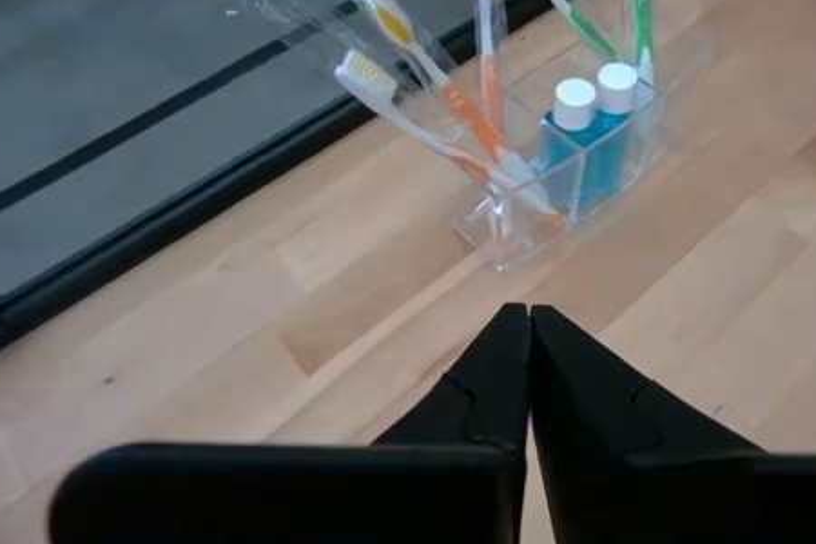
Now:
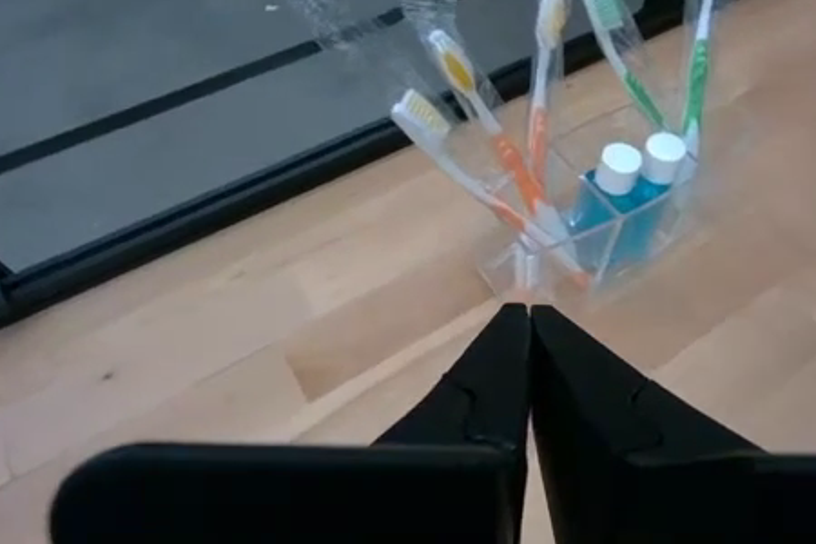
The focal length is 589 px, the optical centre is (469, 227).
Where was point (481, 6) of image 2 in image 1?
out of view
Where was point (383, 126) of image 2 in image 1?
[343, 103]
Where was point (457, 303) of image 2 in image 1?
[439, 262]
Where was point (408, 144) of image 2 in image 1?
[370, 116]
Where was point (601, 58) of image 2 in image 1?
[548, 6]
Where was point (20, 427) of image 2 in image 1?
[31, 440]
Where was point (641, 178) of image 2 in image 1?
[598, 111]
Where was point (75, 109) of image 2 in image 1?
[52, 143]
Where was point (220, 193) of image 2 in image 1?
[192, 189]
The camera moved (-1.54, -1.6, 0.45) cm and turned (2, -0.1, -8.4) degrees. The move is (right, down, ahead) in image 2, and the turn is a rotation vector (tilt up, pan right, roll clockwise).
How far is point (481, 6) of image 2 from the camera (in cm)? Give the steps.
In image 1: out of view, so can't triangulate
Estimated depth ≈ 206.6 cm
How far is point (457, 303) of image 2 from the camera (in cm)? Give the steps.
In image 1: (439, 262)
Lens distortion: small
With the camera's turn undone = (439, 262) rotated by (-2, 0.1, 8.4) degrees = (434, 278)
Disparity in y = 278 − 303 = -25 px
Pixels from centre = 278 − 227 = 51 px
Depth = (focal length × move down − pixels from centre × move ahead) ÷ disparity = (589 × (-1.6) − 51 × 0.45) ÷ (-25) = (-942.4 − 22.95) ÷ (-25) = -965.35 ÷ (-25) = 38.6 cm
